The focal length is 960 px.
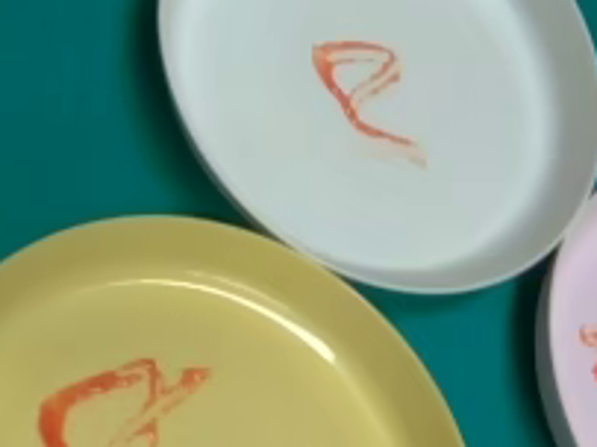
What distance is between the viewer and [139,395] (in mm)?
295

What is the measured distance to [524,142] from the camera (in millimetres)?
408

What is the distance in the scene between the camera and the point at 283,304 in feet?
1.065

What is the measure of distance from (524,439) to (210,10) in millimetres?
197

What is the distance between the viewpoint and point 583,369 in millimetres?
383

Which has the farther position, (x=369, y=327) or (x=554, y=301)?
(x=554, y=301)

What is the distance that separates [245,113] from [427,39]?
3.60 inches

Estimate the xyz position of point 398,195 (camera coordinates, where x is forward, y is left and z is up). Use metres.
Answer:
(0.375, -0.036, 0.010)

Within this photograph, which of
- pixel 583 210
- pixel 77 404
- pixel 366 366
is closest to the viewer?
pixel 77 404

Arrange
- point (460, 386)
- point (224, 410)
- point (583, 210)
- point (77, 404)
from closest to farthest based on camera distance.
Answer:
point (77, 404), point (224, 410), point (460, 386), point (583, 210)

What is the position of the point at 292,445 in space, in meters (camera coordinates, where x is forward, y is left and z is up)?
(0.310, 0.002, -0.072)

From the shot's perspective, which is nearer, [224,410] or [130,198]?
[224,410]

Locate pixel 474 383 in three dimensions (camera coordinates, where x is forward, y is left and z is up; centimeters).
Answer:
(36.4, -6.3, -6.0)

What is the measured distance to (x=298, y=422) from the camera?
0.315 meters

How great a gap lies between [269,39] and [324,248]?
0.085 metres

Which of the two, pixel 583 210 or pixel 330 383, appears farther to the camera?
pixel 583 210

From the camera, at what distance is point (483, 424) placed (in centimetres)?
35.9

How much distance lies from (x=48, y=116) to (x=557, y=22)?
212mm

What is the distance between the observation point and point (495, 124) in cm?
40.7

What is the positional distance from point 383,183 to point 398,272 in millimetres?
36

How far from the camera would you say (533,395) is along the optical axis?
373mm

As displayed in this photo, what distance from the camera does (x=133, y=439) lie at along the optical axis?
288 millimetres
